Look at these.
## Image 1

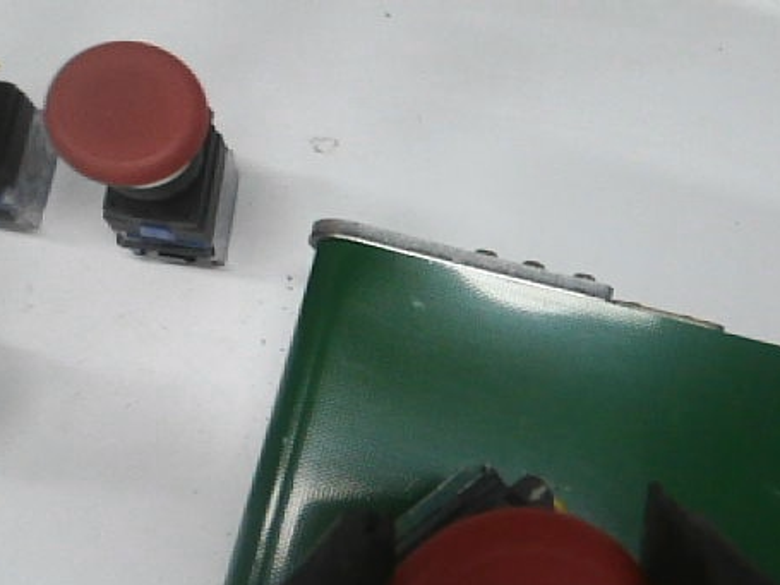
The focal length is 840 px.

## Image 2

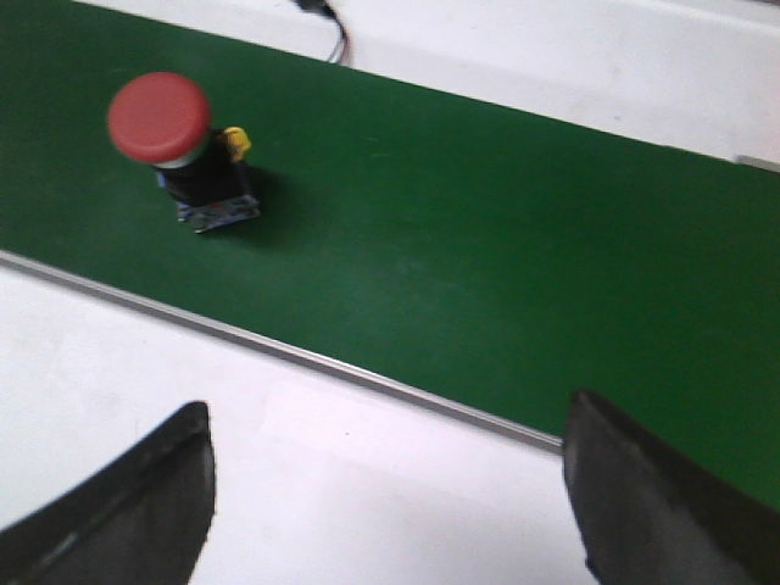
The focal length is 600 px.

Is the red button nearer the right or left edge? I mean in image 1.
left
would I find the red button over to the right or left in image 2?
left
